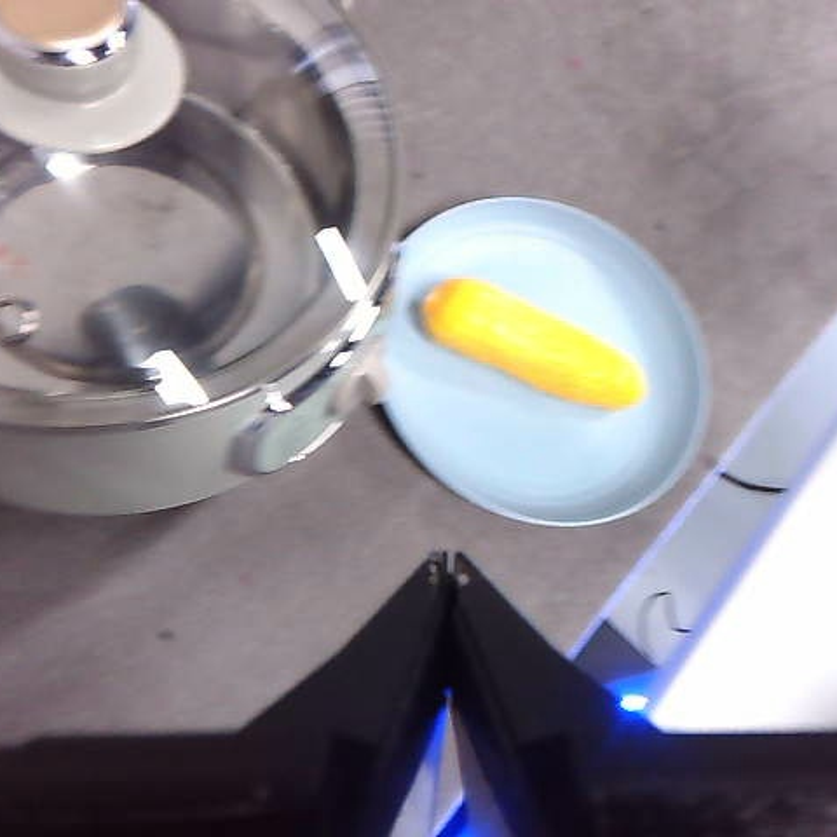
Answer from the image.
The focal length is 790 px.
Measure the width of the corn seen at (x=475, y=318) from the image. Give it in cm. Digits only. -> 3.9
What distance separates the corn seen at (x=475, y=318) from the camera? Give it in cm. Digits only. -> 42.1
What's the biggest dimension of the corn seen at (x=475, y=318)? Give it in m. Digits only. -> 0.133
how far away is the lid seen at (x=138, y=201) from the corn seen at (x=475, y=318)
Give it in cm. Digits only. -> 17.6
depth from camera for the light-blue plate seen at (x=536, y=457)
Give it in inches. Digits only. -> 17.3
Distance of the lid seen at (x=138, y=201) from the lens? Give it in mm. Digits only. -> 386
